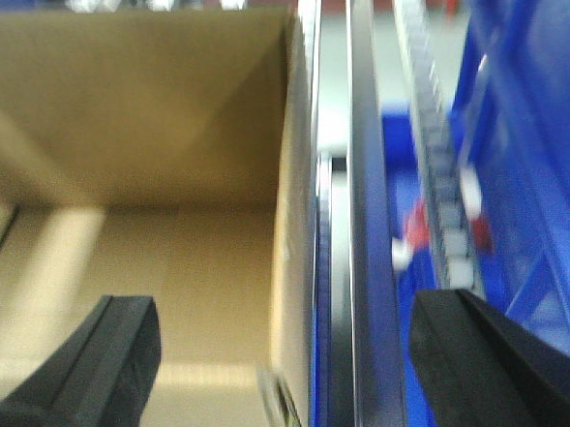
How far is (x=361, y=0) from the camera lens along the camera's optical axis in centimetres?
71.7

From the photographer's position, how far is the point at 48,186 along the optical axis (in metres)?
0.485

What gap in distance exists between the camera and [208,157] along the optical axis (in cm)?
44.3

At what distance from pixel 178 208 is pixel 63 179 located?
11.5 centimetres

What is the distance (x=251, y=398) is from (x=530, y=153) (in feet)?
0.954

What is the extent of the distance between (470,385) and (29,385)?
0.243 ft

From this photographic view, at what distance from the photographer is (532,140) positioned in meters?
0.369

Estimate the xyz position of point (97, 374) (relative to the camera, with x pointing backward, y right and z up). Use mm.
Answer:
(-87, -33, -29)

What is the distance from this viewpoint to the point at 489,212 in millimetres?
530

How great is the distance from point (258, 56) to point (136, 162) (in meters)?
0.168

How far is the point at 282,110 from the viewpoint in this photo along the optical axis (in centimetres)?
39.8

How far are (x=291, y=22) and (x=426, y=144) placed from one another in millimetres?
297

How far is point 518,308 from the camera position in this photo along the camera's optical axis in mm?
407

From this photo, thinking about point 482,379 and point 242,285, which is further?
point 242,285

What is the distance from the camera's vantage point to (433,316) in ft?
0.335

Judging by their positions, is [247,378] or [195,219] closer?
[247,378]

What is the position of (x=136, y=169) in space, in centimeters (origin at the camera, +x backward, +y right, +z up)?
(-46.1, -14.3, 4.2)

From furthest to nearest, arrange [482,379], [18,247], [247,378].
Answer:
[18,247]
[247,378]
[482,379]

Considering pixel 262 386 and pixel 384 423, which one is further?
pixel 384 423

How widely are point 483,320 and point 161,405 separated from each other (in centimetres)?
14.7

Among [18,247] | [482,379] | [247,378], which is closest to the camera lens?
[482,379]

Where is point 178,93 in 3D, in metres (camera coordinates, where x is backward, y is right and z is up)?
(-0.388, -0.087, 0.098)

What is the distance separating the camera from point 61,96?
39.2 cm
